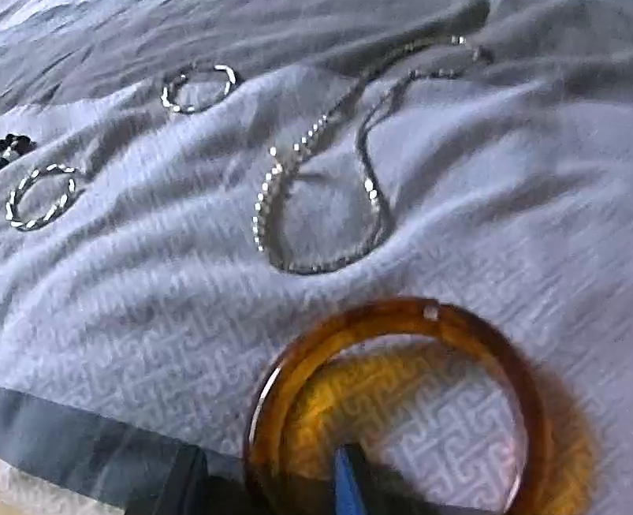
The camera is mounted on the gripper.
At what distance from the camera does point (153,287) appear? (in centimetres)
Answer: About 15 centimetres
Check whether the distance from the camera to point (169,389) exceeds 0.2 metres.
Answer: No
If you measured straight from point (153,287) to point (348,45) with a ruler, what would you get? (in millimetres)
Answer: About 171 millimetres
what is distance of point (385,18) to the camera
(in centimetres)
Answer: About 27 centimetres
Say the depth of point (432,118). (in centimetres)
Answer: About 20 centimetres
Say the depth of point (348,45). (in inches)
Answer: About 10 inches
